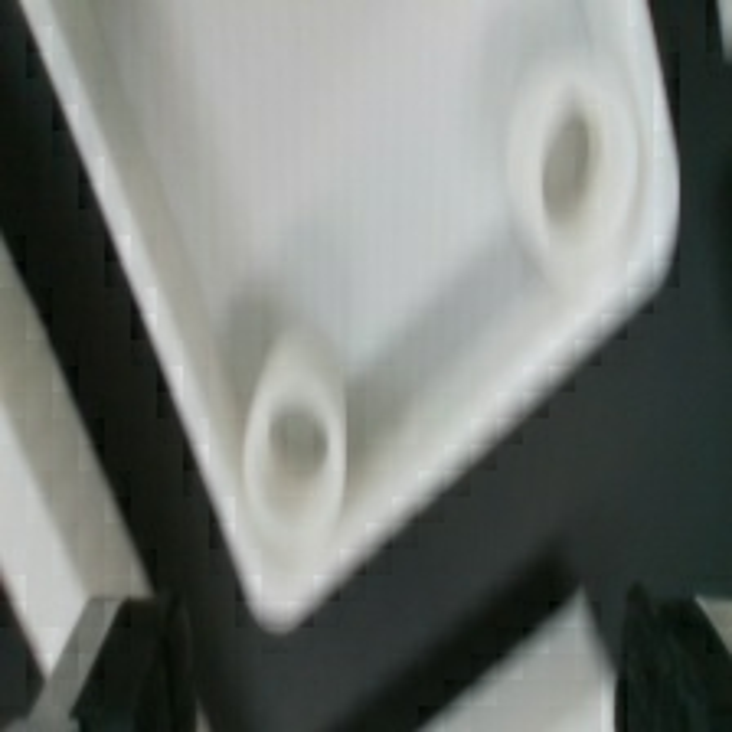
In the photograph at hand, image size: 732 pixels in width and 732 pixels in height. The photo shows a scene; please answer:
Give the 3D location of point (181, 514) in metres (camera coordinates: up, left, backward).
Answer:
(-0.033, 0.072, -0.196)

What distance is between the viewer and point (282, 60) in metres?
0.169

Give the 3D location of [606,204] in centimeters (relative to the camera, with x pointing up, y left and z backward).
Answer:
(3.0, -8.1, -17.8)

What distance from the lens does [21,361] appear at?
166 millimetres

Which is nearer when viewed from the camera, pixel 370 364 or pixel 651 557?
pixel 370 364

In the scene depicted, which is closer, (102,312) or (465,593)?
(102,312)

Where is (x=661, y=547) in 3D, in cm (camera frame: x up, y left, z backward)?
(-4.3, -11.8, -21.1)

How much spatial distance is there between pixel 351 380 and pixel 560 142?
0.087 m

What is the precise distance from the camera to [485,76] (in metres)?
0.174

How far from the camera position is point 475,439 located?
19.6 cm

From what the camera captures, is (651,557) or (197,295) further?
(651,557)

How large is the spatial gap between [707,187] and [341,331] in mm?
135

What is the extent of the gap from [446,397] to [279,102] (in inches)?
3.28

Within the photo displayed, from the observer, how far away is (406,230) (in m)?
0.181

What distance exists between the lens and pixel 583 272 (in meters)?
0.182

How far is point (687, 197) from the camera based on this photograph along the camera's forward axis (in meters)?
0.187

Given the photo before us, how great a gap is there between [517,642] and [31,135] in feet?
0.682

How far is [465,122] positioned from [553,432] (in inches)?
2.99

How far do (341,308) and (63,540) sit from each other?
0.099 metres

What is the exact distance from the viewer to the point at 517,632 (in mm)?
213

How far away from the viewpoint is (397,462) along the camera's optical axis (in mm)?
196
